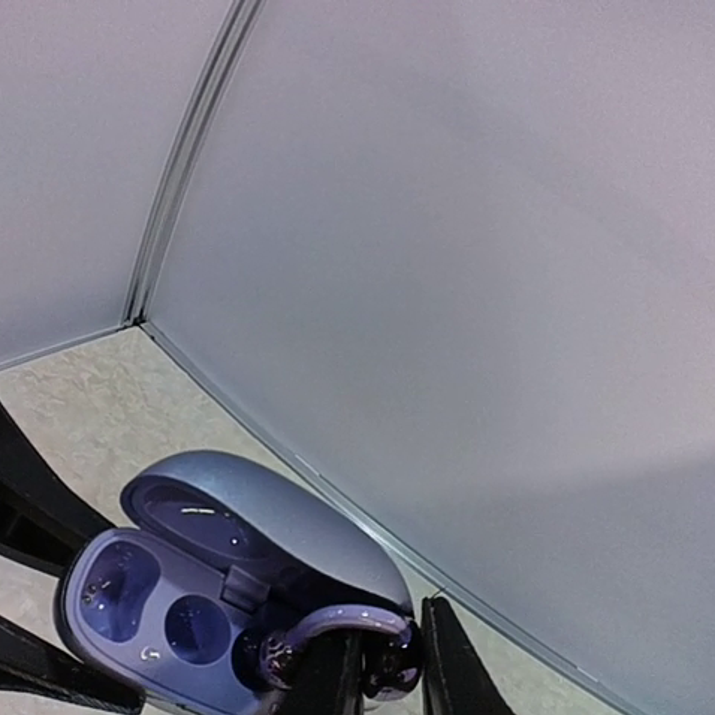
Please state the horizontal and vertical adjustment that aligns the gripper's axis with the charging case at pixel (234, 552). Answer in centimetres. 2.8cm left, 2.0cm up
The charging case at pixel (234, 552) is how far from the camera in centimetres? 8.4cm
